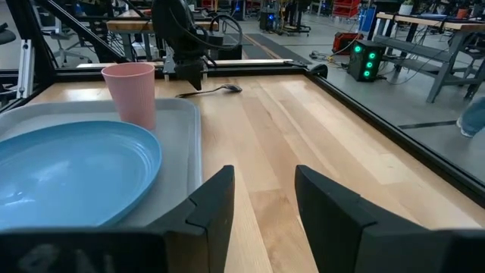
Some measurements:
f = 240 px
Estimate the position of the cup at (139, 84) with respect to the gripper's fingertips: three numbers x, y, z in cm, camera axes x right, y up, z forward.
(-17.5, 9.8, 27.5)
